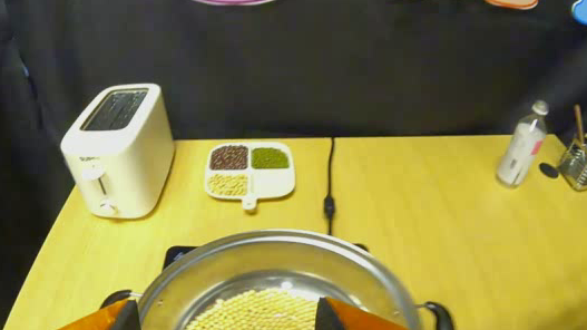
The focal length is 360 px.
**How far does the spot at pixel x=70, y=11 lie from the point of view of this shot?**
The camera is 49.4 centimetres from the spot at pixel x=70, y=11.

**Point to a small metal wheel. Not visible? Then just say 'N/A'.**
N/A

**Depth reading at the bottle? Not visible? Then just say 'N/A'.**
I'd say 58.4 centimetres.

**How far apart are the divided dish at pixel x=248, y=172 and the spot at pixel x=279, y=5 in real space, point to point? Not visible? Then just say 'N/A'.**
That's roughly 33.4 centimetres.

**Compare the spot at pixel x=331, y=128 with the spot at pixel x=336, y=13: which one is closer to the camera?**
The spot at pixel x=336, y=13, it seems.

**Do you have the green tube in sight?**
nope

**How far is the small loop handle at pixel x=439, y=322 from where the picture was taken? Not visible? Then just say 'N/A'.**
I'd say 39.6 centimetres.

